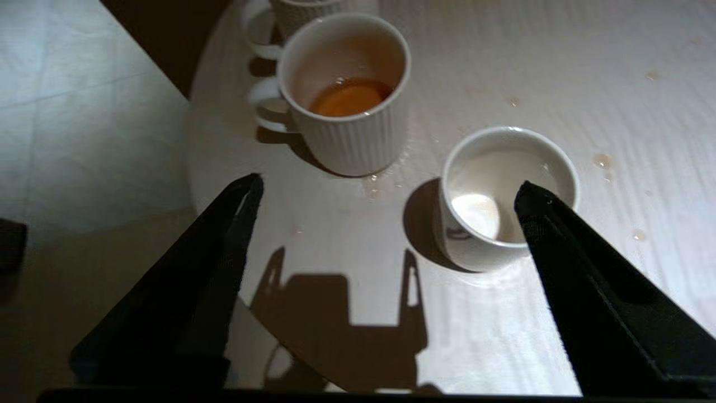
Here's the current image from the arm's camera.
**Question:** Kindly provide the distance between the point at x=127, y=136 and the taller ribbed white mug at x=346, y=95. [centimeters]
**Answer:** 125.7 centimetres

**Question:** is the taller ribbed white mug at x=346, y=95 closer than 24 centimetres to the camera
**Answer:** No

**Question:** For the log: distance between the point at x=99, y=264 and the point at x=696, y=109, in centimeters?
**Answer:** 143.2 centimetres

**Question:** As seen in the photo, which lies farther from the camera: the point at x=696, y=109 or the point at x=127, y=136?
**Answer:** The point at x=127, y=136

**Question:** the point at x=122, y=197 vs the point at x=470, y=271, which is further away
**Answer:** The point at x=122, y=197

**Question:** Would you say the point at x=351, y=246 is behind the point at x=99, y=264, depth-wise, from the camera's view?
**Answer:** No

**Question:** Compute the depth of the point at x=507, y=263 in camera coordinates. [centimeters]
**Answer:** 23.5 centimetres

